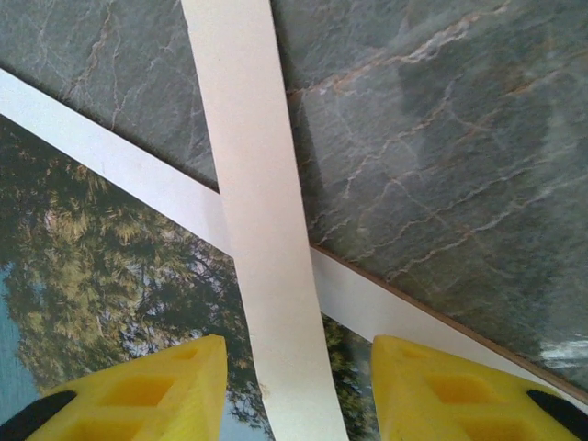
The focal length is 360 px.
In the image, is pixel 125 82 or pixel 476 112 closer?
pixel 476 112

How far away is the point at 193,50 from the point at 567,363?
118 mm

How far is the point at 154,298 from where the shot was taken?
0.129 meters

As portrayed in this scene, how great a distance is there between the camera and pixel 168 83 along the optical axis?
0.337 ft

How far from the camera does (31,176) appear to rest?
137mm

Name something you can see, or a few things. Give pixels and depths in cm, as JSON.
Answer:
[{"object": "pine", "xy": [102, 277], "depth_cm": 13.8}, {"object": "grey marbled tabletop", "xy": [441, 138], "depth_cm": 8.0}, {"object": "cream strip", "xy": [258, 184], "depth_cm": 9.4}]

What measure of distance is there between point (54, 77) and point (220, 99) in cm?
7.0

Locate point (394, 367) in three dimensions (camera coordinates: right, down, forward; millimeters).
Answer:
(20, 31, 74)

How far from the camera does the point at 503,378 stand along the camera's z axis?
68 millimetres

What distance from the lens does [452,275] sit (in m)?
0.087

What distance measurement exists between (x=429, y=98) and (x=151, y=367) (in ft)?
0.269

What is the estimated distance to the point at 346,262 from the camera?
9.8cm

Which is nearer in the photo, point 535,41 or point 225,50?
point 535,41

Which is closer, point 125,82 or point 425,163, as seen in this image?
point 425,163

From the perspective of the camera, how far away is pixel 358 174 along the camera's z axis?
90 millimetres

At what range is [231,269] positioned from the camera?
11.2cm

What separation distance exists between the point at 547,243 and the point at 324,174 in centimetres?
5.2

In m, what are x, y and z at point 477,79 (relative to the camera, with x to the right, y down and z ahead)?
(0.037, -0.029, 0.074)
